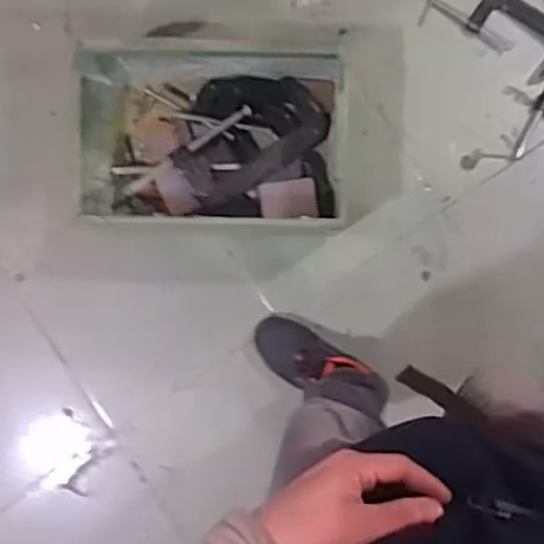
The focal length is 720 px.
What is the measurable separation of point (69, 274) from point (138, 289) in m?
0.139

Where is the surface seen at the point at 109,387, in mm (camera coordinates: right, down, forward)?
(-327, 235, 1469)

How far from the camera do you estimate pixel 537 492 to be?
0.514 m

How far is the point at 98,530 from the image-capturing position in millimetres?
1460

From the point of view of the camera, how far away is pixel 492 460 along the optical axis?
57.5 centimetres

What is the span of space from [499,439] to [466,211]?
86.6 centimetres

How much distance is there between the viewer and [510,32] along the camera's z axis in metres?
1.405

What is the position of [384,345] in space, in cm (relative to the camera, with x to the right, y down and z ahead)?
(23.3, 15.3, 146.0)

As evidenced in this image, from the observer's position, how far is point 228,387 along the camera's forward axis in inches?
56.72

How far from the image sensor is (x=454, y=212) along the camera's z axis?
4.692 ft

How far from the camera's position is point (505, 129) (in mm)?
1398

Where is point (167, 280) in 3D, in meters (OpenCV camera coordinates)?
(-0.207, 0.020, 1.454)

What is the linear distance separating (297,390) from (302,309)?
0.581ft

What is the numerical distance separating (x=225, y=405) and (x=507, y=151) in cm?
75.0

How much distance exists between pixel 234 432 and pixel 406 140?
2.212 ft

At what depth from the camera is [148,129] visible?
1431 millimetres

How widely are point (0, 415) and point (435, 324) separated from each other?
92.1 cm

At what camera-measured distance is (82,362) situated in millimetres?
1458
